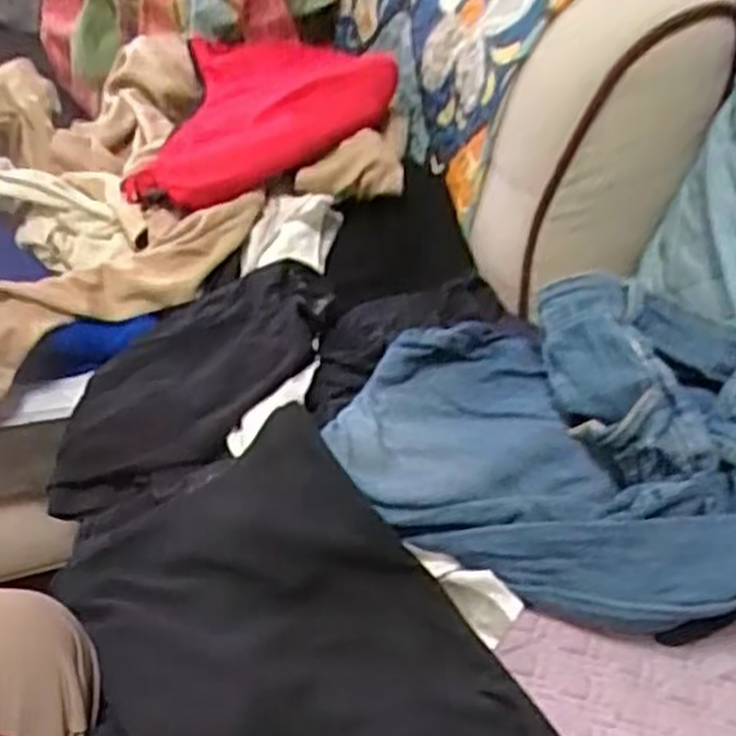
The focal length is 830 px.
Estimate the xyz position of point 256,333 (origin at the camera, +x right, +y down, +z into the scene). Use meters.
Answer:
(-0.108, -0.027, 0.806)

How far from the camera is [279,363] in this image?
2.549 feet

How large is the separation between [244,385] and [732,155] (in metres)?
0.45

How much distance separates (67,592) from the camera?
604mm

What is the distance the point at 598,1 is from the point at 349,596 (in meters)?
0.56

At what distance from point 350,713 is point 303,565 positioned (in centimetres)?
12.1

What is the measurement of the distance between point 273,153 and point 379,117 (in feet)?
0.47

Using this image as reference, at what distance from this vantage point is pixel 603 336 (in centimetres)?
62.9

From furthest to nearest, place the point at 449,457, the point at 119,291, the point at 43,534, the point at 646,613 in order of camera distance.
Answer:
the point at 119,291 > the point at 43,534 > the point at 449,457 > the point at 646,613

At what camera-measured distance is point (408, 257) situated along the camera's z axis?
0.98 metres

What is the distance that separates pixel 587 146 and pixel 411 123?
31.9 centimetres

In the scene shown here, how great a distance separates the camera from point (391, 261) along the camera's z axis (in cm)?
98.6

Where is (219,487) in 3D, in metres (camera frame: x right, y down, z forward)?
(-0.125, 0.101, 0.678)

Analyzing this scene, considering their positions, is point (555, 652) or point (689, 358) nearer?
point (555, 652)

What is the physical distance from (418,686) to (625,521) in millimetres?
179

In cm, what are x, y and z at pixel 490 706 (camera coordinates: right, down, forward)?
(8.3, 22.7, 53.4)

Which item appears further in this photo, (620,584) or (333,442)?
(333,442)

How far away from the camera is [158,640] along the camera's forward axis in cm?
57.3

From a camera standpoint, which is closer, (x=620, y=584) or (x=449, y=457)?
(x=620, y=584)

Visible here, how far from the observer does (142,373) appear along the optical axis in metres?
0.79

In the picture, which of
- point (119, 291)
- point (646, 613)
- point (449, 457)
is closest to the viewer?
point (646, 613)

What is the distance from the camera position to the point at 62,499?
0.76m

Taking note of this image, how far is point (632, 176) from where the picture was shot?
865 millimetres
